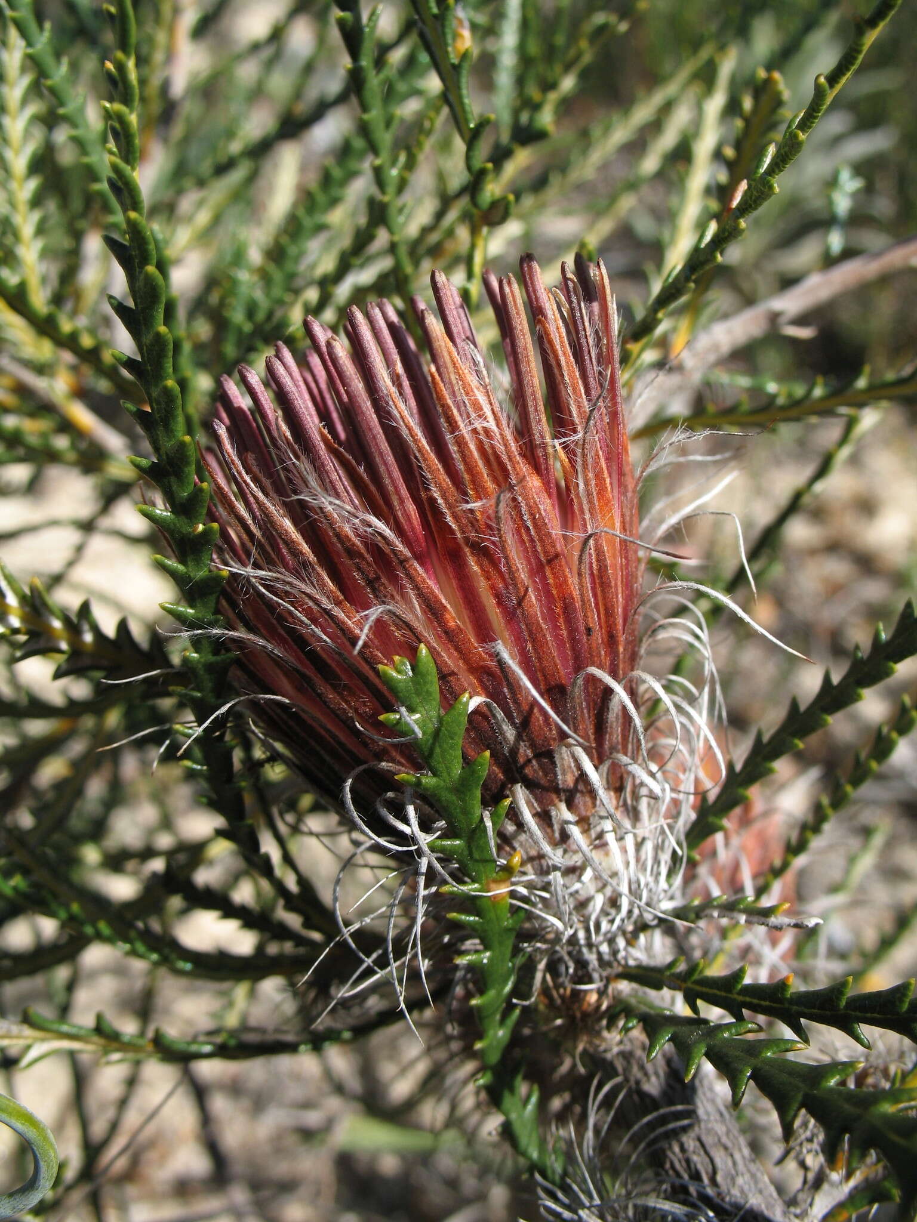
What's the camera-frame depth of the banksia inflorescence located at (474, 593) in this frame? 133 millimetres or so.
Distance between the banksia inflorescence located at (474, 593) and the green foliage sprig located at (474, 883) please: Looks like 31 millimetres.
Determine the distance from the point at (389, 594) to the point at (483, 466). I'd say 17 millimetres.
